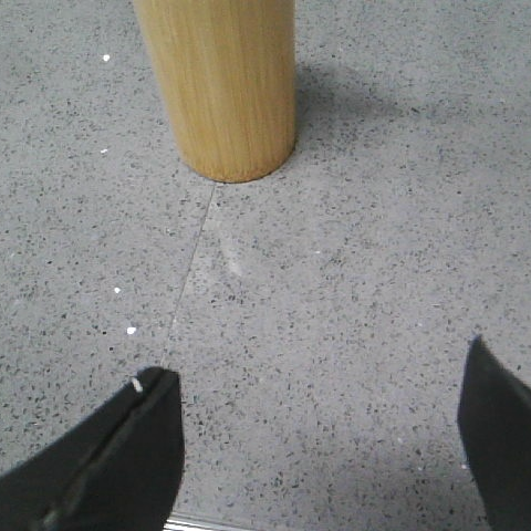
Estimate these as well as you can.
Question: Advance the TCP 11 inches along its approach direction: would it remain short of the cylinder near (220, 54)?
Answer: No.

Question: Lateral shift needed to align the end effector with the cylinder near (220, 54)?
Answer: 1.8 inches to the left or so.

Question: Looking at the wrist feed, should the fingers be moved up or down to point at the cylinder near (220, 54)?
Answer: Needs to go up.

